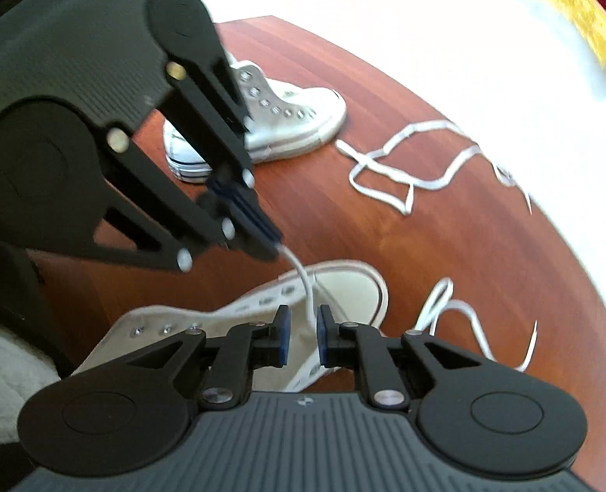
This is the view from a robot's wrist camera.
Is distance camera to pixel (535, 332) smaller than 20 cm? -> No.
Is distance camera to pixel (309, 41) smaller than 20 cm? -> No.
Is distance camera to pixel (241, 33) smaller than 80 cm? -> Yes.
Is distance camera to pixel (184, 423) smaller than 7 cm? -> Yes.
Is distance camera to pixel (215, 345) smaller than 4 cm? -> No.
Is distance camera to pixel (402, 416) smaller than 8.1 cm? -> Yes.
